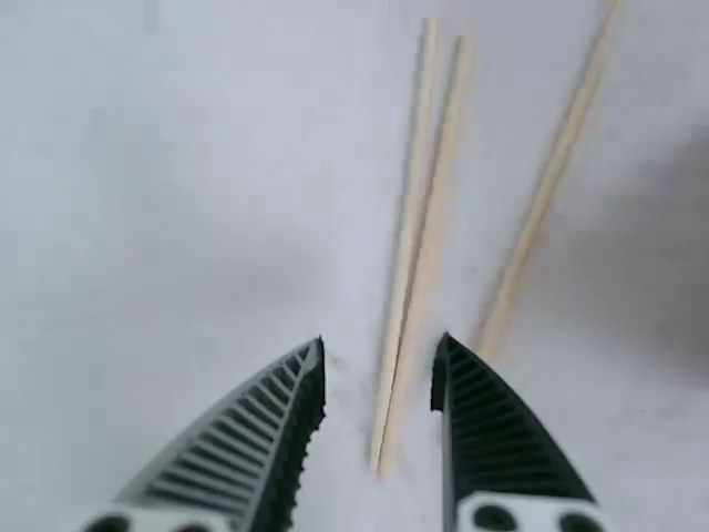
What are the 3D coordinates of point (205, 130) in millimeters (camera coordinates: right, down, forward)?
(-59, -55, 213)

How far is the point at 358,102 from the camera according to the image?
20.2cm

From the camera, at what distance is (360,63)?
0.664ft

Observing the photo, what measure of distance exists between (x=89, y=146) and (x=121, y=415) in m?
0.118

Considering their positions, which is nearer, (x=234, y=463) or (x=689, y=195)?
(x=234, y=463)

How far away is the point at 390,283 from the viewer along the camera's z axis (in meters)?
0.198

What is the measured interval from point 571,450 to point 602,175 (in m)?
0.102

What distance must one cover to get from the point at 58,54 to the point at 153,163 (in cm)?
6.7

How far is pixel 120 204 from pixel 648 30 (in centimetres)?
22.0

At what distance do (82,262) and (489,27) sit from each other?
0.640 ft

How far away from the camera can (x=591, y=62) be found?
187 millimetres

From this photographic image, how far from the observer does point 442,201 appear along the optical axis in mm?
195

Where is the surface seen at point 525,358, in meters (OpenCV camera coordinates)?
(0.068, 0.036, 0.189)

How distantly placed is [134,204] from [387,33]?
127 millimetres

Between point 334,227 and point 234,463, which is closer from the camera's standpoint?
point 234,463

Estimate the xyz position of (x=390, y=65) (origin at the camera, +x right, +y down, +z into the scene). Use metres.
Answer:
(0.018, -0.078, 0.200)

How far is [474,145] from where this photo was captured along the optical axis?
19.3cm

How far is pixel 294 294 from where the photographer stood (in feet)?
0.672

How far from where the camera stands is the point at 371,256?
0.654 ft

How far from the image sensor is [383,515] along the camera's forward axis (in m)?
0.203

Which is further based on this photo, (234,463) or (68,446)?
(68,446)
